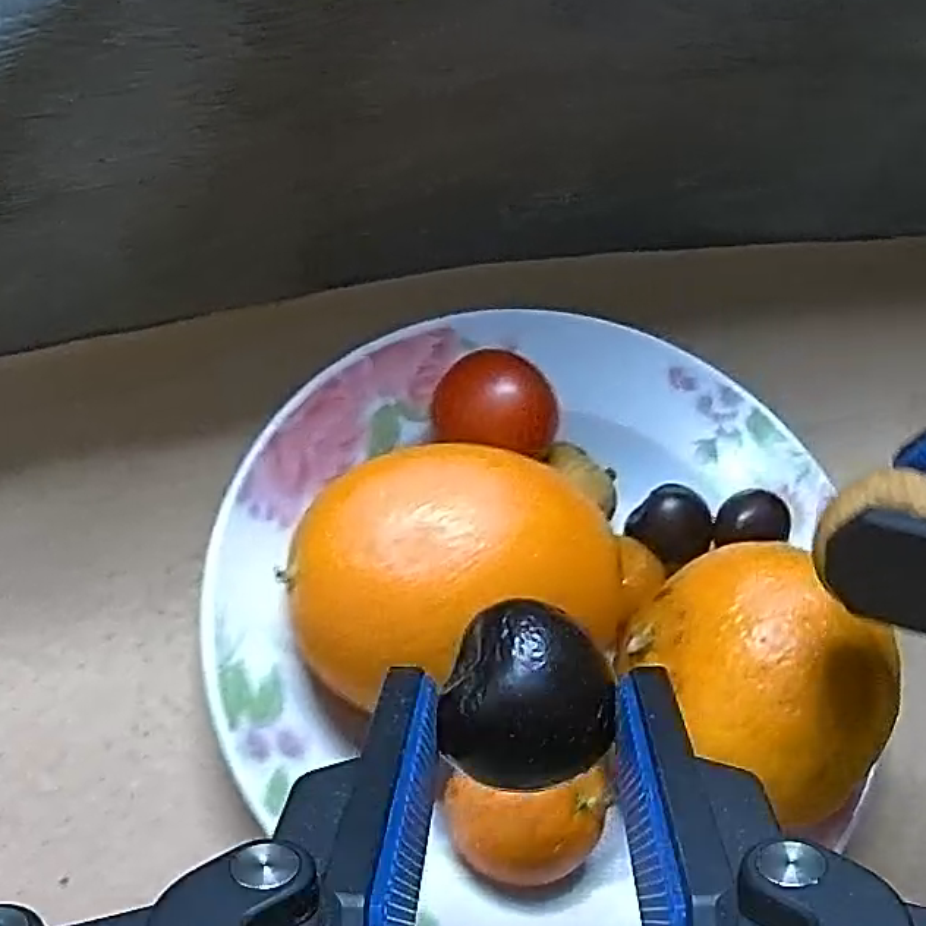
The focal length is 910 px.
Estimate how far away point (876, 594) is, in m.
0.132
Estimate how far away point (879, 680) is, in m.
0.181
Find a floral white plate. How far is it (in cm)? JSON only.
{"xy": [646, 405], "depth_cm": 26.3}
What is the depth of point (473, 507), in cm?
18.5
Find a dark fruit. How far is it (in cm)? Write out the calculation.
Position in the image: (525, 702)
Edges: (524, 601), (524, 790)
Apparent span = 790 - 601 = 189 px
True span ≈ 2.6 cm
Depth = focal length * true span / apparent span = 910 * 2.6 / 189 = 12.5 cm
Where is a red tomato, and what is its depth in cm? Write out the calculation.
Position in the image: (491, 397)
Edges: (435, 388), (557, 410)
Apparent span = sqrt((557 - 435)^2 + (410 - 388)^2) = 124 px
True span ≈ 3.1 cm
Depth = focal length * true span / apparent span = 910 * 3.1 / 124 = 22.8 cm
